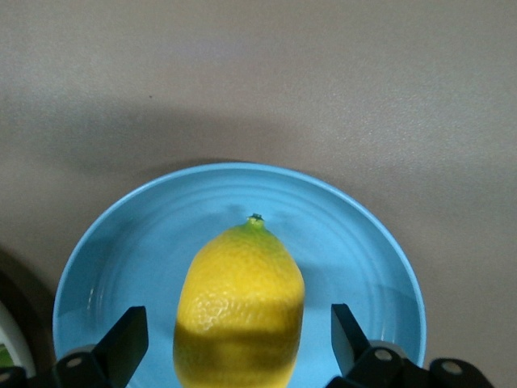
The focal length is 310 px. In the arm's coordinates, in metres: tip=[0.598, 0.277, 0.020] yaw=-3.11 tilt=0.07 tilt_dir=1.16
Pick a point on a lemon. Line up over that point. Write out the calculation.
Lemon: pixel (240, 302)
Spot straight below the gripper: (239, 309)
Gap right in the image ~ 0.004 m
Gap up in the image ~ 0.025 m
Image right, in the arm's axes = (cos(yaw), sin(yaw)) = (cos(-3.11), sin(-3.11)) = (-1.000, -0.032)
Image up, in the arm's axes = (-sin(yaw), cos(yaw)) = (0.032, -1.000)
Move = gap right * image right + gap up * image up = 0.004 * (-1.000, -0.032) + 0.025 * (0.032, -1.000) = (-0.003, -0.025) m
New position = tip + move = (0.598, 0.277) + (-0.003, -0.025) = (0.595, 0.252) m
Length of the move = sqrt((-0.003)**2 + (-0.025)**2) = 0.025 m
Lined up to begin with (within 0.02 m)? 0.025 >= 0.02, so no
